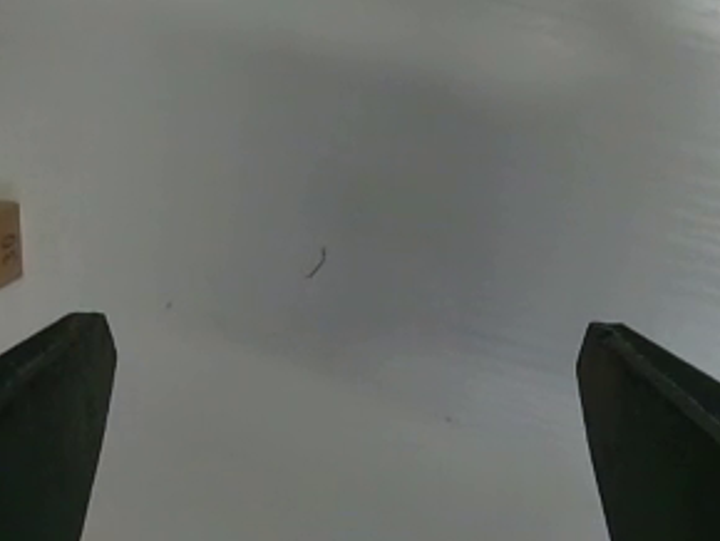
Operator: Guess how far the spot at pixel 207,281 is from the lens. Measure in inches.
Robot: 11.4
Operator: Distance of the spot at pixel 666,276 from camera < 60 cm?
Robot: Yes
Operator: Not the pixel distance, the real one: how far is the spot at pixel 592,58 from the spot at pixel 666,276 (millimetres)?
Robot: 60
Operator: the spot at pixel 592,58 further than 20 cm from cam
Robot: Yes
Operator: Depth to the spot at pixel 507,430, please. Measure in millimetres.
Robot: 278
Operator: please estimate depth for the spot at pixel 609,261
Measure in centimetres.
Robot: 25.6
